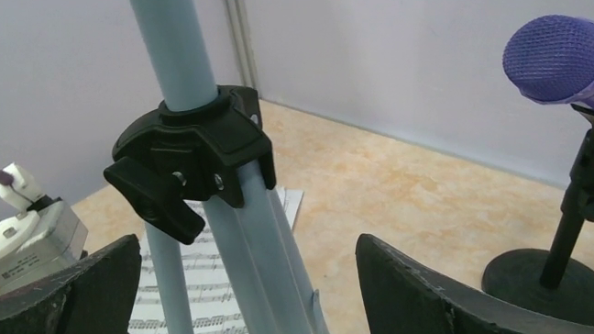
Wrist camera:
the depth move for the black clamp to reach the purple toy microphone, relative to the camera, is farther
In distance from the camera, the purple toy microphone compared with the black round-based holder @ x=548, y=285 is closer.
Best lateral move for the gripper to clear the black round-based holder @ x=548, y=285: left.
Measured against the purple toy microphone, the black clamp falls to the left in the image.
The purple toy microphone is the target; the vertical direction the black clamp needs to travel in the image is up.
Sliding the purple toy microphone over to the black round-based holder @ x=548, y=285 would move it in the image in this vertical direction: down.
